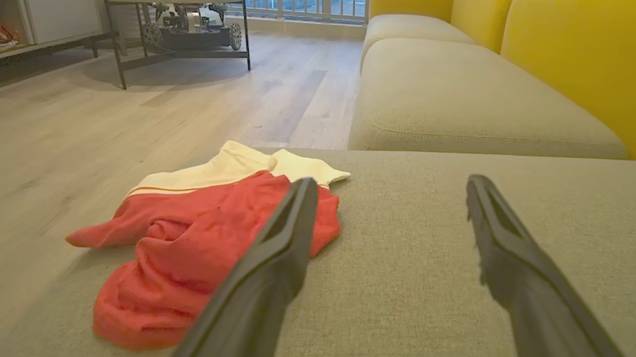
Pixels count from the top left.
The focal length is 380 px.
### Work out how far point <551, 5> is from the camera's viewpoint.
That's 109.3 centimeters.

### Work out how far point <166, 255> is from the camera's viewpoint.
That's 28.1 centimeters.

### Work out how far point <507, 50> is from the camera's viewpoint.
That's 144.8 centimeters.

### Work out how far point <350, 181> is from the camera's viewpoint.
That's 44.6 centimeters.

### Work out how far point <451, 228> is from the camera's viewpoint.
That's 35.1 centimeters.

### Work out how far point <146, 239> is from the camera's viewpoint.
That's 29.7 centimeters.

